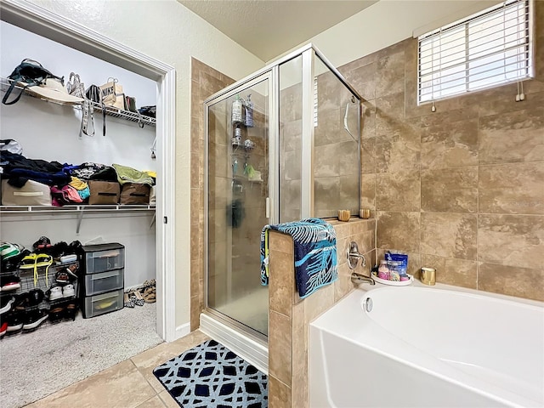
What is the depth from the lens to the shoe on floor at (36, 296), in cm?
192.0
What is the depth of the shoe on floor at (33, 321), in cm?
187.5
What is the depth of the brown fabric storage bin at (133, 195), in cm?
246.1
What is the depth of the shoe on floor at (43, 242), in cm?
207.4
